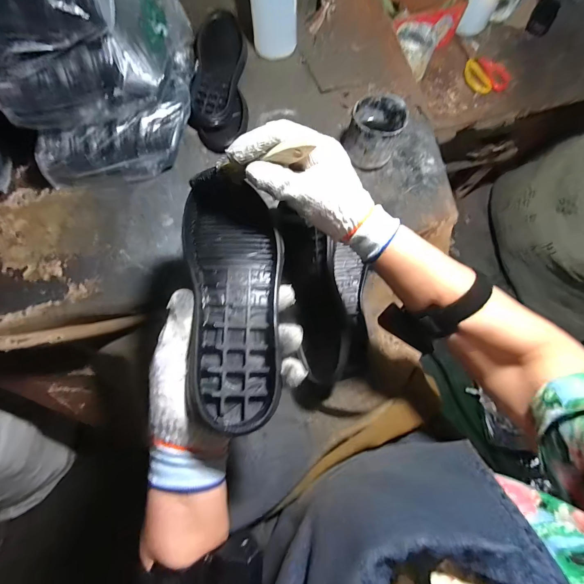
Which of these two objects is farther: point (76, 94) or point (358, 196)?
point (76, 94)

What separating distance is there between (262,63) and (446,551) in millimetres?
838

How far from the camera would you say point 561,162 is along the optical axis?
80.5cm

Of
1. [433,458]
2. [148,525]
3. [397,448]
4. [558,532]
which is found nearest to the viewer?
[558,532]

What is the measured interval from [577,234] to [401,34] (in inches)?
24.96

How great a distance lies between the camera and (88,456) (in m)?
0.955

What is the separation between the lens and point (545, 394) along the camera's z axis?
245 mm

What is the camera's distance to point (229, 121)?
0.583 m

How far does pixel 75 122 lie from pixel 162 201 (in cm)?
16.3

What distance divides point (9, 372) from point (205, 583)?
25.48 inches

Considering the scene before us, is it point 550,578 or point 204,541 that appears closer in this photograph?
point 550,578

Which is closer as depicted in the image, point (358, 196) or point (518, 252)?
point (358, 196)

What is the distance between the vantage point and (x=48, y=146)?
1.579 ft

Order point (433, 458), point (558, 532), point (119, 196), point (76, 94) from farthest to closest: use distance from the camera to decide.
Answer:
point (119, 196)
point (76, 94)
point (433, 458)
point (558, 532)

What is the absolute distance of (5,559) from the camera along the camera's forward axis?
0.816 meters

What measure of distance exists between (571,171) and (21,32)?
44.36 inches

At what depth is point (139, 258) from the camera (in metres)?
0.496

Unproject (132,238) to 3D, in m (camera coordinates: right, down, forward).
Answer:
(-0.275, -0.092, 0.510)

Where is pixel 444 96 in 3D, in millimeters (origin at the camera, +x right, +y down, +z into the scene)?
(359, -462, 698)

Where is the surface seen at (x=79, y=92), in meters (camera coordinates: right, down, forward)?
(-0.312, -0.293, 0.434)

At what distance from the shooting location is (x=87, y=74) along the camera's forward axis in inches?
16.73

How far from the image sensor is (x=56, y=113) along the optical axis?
0.447 m

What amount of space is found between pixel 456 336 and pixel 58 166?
0.645 m
